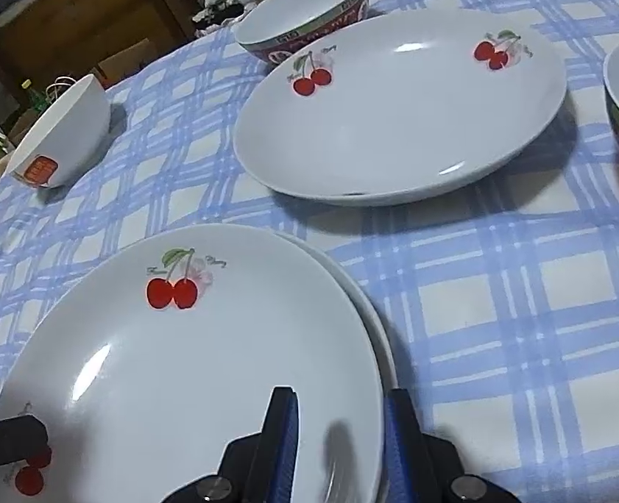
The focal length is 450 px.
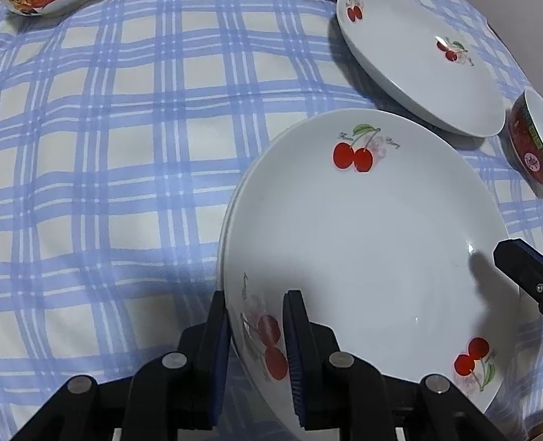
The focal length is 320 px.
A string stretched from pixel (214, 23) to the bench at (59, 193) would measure 6.8 in.
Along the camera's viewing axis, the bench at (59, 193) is 6.0 in out.
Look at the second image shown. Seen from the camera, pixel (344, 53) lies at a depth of 9.1 in.
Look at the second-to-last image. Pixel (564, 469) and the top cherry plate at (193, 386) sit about 5.8 in from each other.
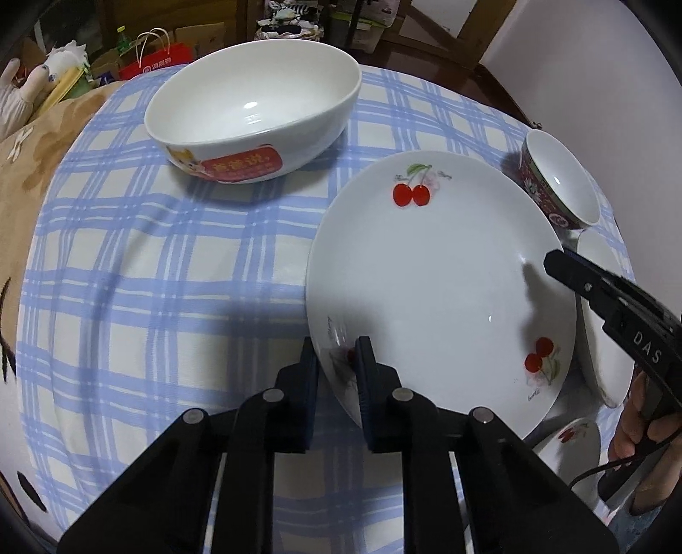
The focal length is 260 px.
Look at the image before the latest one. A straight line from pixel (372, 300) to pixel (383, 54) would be 8.5 in long.
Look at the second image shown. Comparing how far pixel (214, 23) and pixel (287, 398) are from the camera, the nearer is pixel (287, 398).
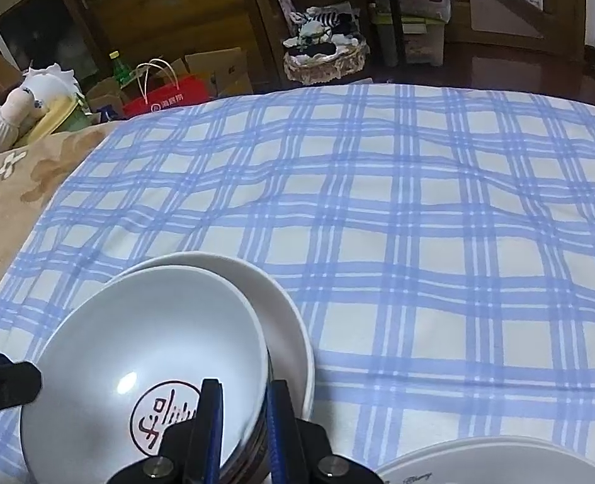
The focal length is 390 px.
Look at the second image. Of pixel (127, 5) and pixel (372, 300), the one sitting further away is pixel (127, 5).
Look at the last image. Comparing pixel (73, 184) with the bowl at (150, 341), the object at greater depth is pixel (73, 184).
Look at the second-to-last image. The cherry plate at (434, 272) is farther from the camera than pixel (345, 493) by 1.8 in.
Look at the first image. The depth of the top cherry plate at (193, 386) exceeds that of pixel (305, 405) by 1.0 in.
